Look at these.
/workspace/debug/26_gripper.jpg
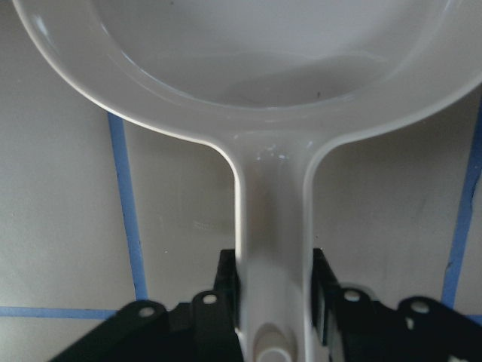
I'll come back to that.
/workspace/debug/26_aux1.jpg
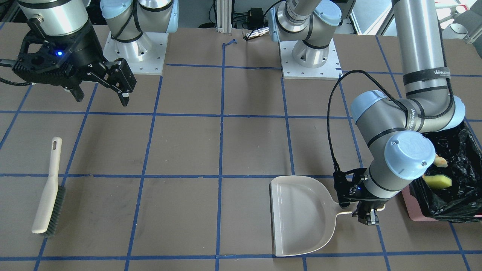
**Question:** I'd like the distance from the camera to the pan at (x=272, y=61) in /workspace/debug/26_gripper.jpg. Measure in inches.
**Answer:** ~8 inches

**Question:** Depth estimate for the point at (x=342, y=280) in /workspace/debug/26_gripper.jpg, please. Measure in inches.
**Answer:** ~10 inches

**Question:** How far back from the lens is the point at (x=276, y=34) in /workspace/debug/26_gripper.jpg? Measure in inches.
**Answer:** ~8 inches

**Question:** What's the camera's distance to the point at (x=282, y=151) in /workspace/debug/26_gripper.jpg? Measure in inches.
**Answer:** ~6 inches

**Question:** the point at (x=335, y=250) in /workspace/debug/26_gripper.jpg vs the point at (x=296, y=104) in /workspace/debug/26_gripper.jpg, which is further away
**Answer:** the point at (x=335, y=250) in /workspace/debug/26_gripper.jpg

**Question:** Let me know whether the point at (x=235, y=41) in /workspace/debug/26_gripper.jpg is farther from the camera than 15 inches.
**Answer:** no

